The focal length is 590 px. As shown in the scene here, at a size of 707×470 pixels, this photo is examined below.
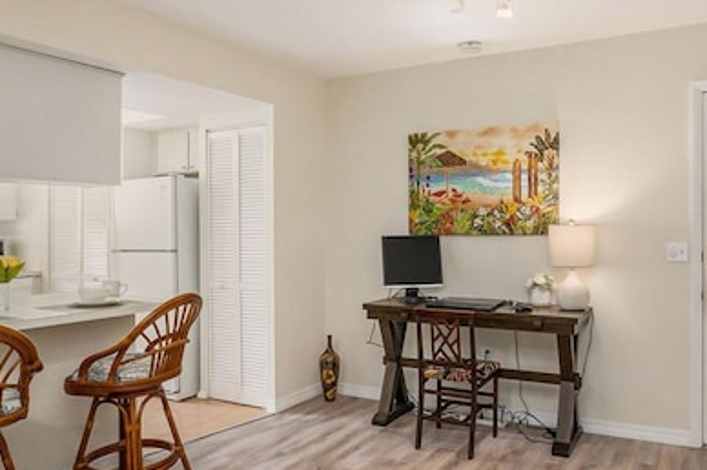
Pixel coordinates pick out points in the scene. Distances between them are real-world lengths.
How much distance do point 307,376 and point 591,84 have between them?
117 inches

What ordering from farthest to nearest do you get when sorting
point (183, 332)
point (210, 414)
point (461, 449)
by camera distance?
point (210, 414) > point (461, 449) > point (183, 332)

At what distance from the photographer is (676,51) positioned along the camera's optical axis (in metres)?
3.44

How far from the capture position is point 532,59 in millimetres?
3919

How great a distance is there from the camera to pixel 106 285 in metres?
3.32

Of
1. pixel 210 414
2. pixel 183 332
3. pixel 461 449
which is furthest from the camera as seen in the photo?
pixel 210 414

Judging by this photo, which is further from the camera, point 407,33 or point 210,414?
point 210,414

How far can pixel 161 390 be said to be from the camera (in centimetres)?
302

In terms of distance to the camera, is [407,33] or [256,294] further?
[256,294]

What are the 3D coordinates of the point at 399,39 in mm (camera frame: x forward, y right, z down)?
(3773, 309, -1271)

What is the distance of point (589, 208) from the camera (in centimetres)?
373

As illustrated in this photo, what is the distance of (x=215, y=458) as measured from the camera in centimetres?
349

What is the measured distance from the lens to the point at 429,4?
317 cm

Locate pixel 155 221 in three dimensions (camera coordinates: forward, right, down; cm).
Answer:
(475, -155, -11)

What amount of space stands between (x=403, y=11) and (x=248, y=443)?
2.76 meters

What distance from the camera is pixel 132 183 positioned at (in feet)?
15.9

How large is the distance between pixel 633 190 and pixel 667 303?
0.73m

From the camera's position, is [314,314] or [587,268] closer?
[587,268]

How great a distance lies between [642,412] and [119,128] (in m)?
3.61

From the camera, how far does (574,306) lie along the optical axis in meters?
3.55

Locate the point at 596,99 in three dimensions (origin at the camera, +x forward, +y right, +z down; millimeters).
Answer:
(3697, 1585, -881)

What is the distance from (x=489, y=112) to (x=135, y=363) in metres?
2.76

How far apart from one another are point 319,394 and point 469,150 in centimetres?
225
